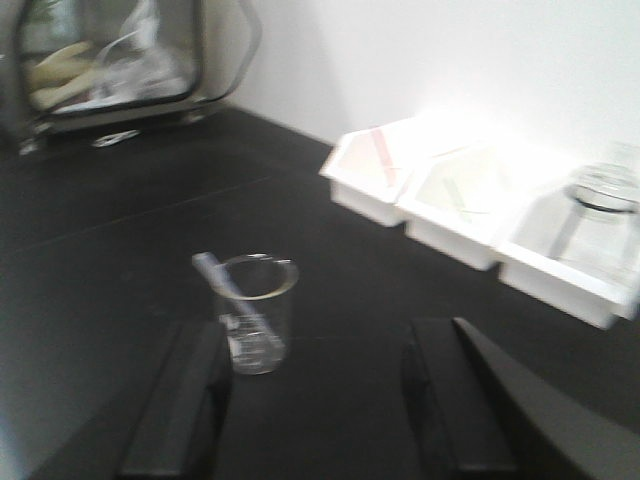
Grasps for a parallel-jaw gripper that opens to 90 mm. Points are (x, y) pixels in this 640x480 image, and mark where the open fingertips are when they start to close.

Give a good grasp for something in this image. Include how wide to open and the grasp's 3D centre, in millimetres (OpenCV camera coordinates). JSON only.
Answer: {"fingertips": [[206, 299], [298, 296]], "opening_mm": 90, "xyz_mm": [-67, 71, 487]}

